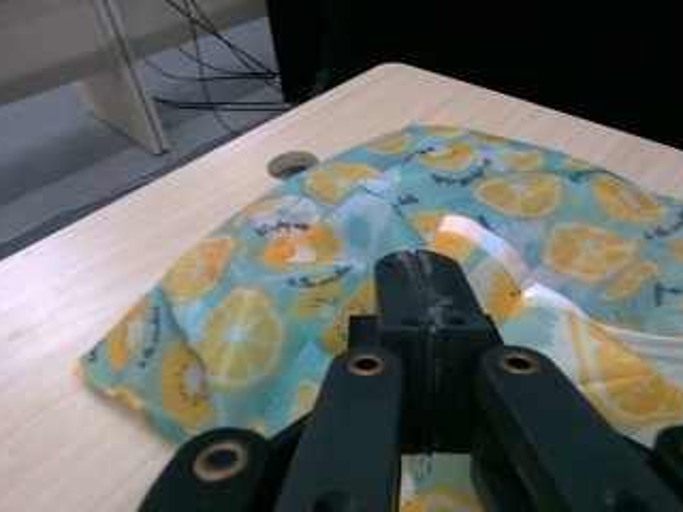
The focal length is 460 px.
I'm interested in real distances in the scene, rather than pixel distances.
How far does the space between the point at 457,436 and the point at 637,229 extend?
211 mm

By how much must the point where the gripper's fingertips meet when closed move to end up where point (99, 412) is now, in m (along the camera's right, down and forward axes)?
(-0.158, 0.083, 0.166)

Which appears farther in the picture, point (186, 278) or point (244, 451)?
point (186, 278)

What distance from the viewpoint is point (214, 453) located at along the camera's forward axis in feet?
0.200

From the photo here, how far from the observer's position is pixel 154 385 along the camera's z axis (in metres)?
0.249

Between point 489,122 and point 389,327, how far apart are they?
18.00 inches

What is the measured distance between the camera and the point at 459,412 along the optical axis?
0.273ft

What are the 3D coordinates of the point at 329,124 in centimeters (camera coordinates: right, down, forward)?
(-1.2, -14.1, 50.0)

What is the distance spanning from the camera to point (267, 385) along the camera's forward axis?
219mm

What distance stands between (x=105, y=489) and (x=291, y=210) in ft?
0.577

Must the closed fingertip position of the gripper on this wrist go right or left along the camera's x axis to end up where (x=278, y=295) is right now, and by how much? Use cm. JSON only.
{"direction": "left", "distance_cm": 4.9}

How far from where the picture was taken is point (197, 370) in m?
0.236

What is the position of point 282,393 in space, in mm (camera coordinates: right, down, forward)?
(-27, 65, 220)

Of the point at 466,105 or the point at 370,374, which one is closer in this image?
the point at 370,374

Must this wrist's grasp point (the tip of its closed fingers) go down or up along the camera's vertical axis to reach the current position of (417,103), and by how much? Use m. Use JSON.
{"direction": "up", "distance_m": 0.182}

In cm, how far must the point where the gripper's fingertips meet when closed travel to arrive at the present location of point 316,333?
12.1

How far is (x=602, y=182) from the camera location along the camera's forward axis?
0.259 m

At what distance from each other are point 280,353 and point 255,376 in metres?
0.016

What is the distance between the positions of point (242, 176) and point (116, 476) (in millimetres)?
271

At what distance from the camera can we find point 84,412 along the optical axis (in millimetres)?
279

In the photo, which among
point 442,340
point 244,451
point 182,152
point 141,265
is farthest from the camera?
point 182,152

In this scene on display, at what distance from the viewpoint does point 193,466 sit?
59 millimetres

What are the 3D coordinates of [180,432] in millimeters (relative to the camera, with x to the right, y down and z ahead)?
(-84, 93, 249)

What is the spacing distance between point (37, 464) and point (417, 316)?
10.51 inches

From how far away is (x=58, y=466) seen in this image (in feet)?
0.845

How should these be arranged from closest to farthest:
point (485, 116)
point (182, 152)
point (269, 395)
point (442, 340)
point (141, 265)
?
point (442, 340), point (269, 395), point (141, 265), point (485, 116), point (182, 152)

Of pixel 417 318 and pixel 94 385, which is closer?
pixel 417 318
